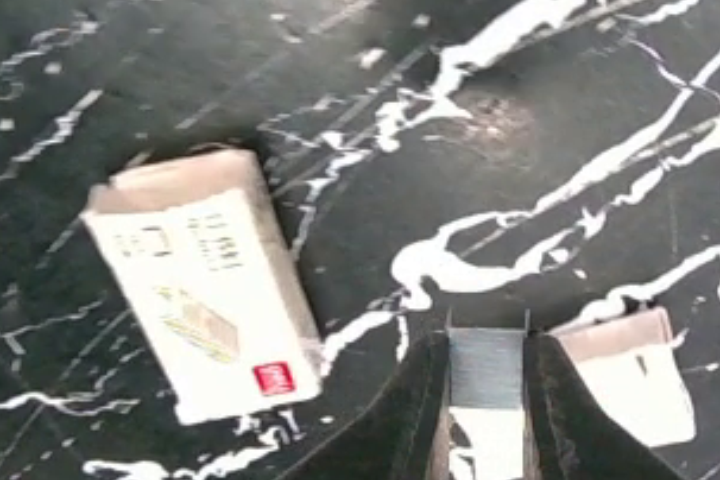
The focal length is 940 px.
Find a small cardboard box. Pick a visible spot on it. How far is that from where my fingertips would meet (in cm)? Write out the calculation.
Where the fingertips would meet: pixel (488, 357), depth ≈ 14.9 cm
Small cardboard box: pixel (188, 229), depth ≈ 17.8 cm
Ahead = object depth - fingertip depth = 17.8 - 14.9 = 2.9 cm
Right of the fingertips ≈ -5.7 cm
Down from the fingertips ≈ -2.0 cm
Distance = √(ahead² + right² + down²) = √(2.9² + (-5.7)² + (-2.0)²) = 6.7 cm
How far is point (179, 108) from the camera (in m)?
0.184
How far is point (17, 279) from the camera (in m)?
0.205
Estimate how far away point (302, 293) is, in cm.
20.5
